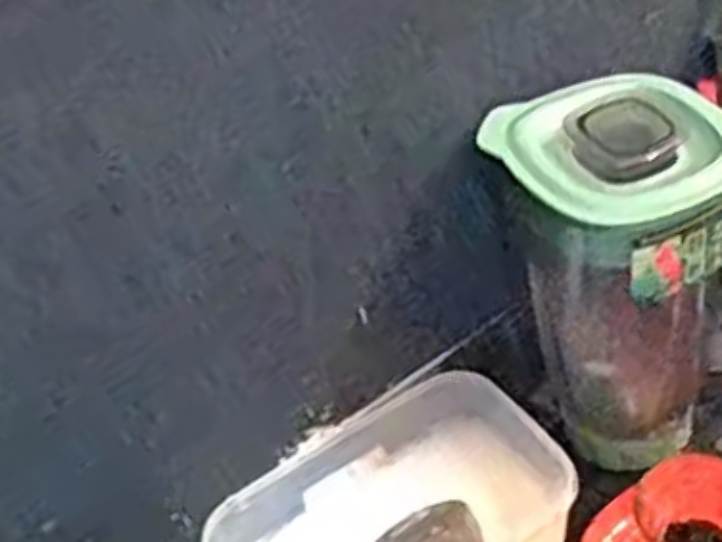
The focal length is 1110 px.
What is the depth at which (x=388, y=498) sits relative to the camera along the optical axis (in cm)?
72.4

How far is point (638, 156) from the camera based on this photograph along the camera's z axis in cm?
61.9

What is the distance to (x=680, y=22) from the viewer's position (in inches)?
29.15

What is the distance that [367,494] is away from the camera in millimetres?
730

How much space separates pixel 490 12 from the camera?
2.090 feet
